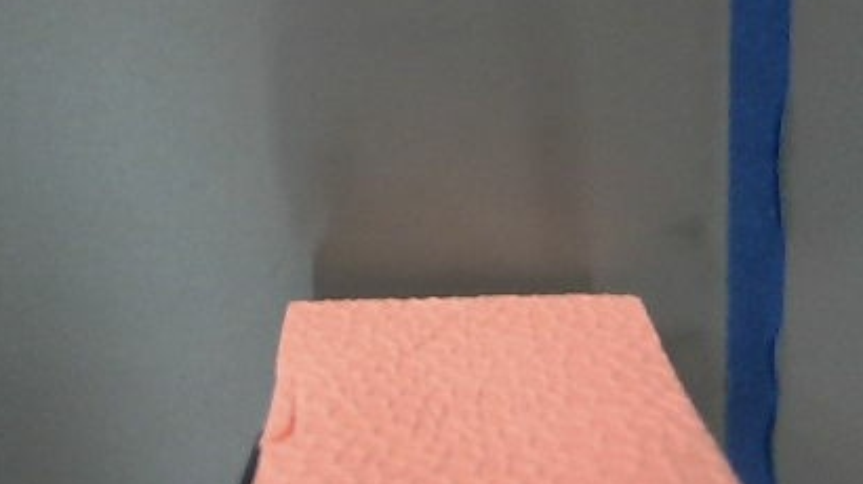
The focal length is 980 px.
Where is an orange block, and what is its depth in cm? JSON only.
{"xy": [502, 464], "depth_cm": 11.8}
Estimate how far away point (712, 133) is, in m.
0.166
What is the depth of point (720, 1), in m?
0.161
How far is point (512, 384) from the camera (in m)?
0.135
